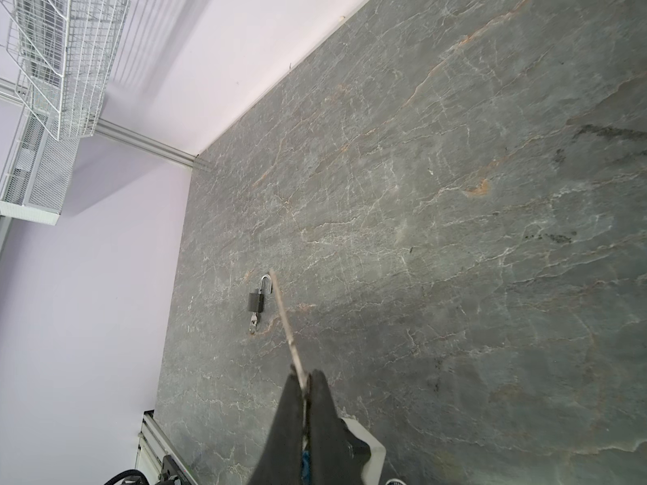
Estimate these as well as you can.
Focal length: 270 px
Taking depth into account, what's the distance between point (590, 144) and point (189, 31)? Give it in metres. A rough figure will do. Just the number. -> 0.60
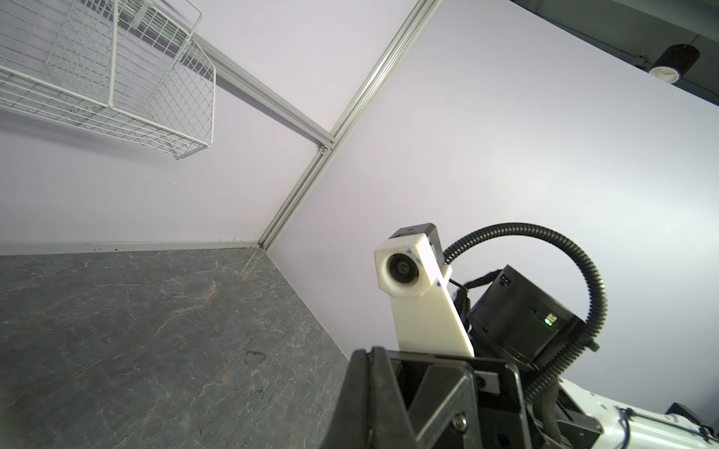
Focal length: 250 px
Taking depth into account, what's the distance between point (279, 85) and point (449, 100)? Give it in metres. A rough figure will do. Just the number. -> 0.43
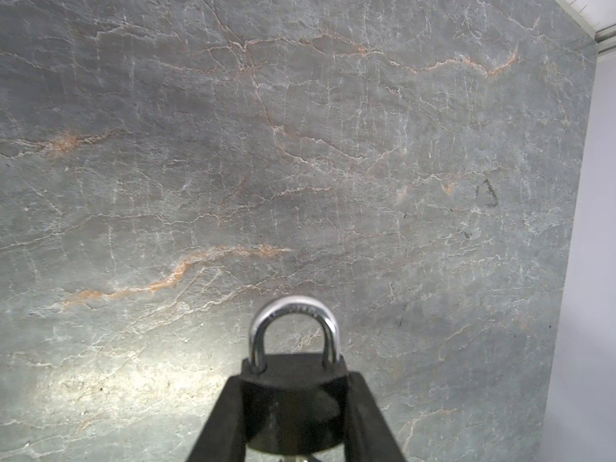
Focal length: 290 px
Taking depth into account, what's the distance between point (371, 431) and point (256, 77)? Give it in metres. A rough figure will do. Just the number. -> 0.25
